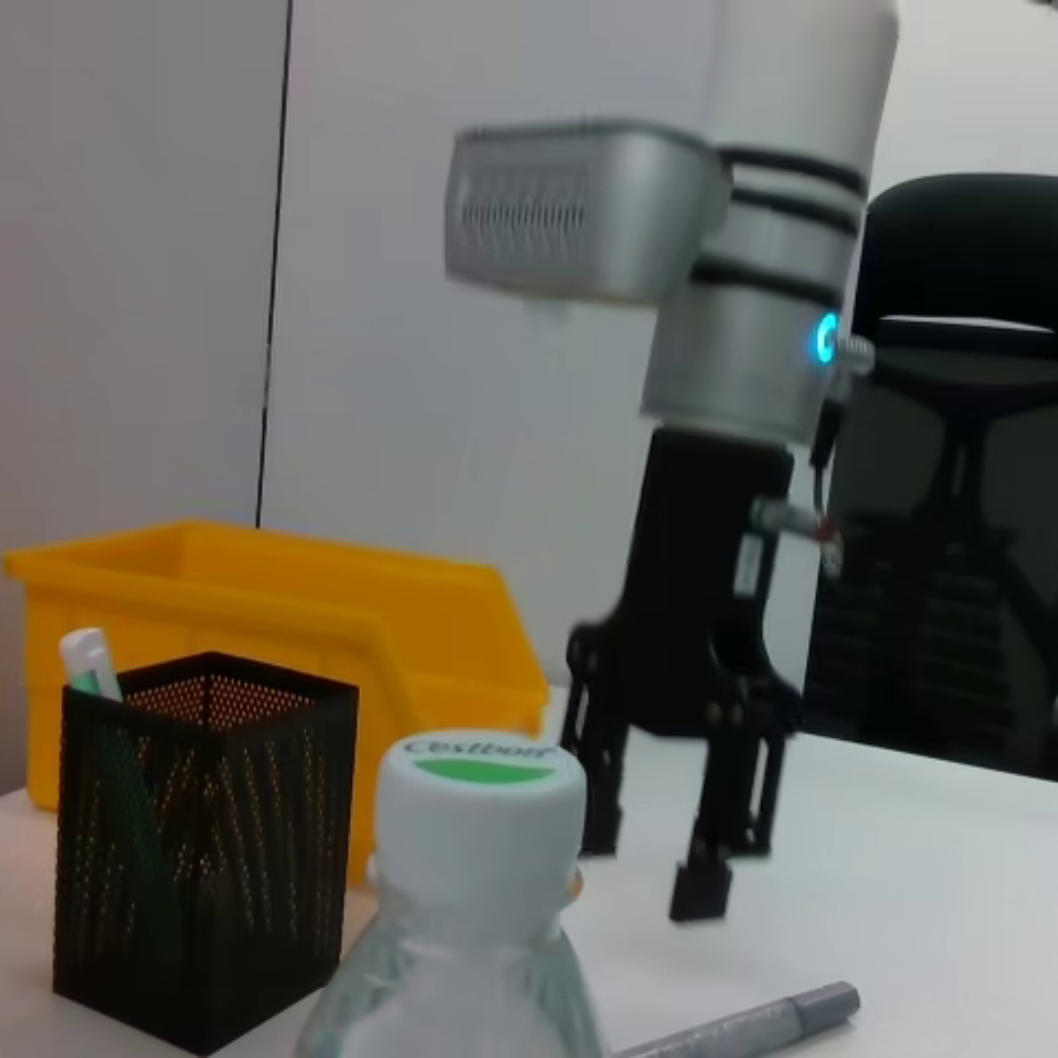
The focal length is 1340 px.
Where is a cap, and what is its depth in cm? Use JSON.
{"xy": [477, 805], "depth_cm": 18.8}
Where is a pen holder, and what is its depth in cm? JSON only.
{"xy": [203, 783], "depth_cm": 42.4}
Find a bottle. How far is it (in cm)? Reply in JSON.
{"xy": [463, 968], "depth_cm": 19.1}
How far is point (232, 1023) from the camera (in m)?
0.446
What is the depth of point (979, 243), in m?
1.728
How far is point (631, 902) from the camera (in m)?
0.585
